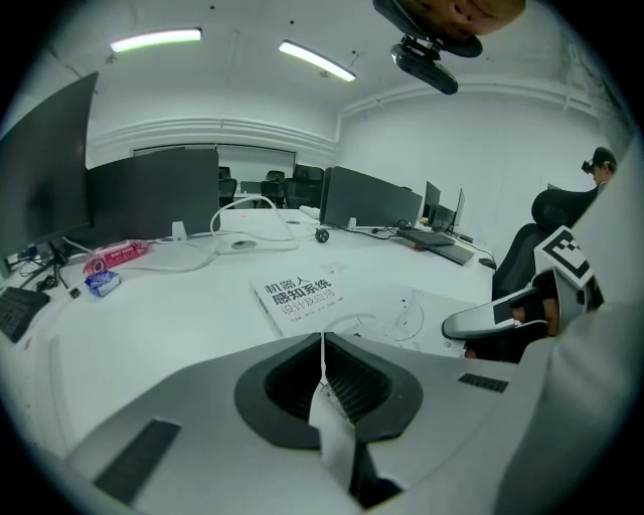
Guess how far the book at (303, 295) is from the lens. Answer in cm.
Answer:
20.6 centimetres
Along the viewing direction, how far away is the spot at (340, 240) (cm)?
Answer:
51.0 centimetres
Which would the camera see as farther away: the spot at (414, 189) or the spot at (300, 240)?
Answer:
the spot at (414, 189)
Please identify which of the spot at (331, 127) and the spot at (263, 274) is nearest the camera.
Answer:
the spot at (263, 274)
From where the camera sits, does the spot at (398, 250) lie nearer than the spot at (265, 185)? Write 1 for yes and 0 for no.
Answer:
1
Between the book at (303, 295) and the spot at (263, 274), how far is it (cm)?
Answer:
10.1 centimetres
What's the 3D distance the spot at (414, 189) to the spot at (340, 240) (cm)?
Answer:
234.7 centimetres
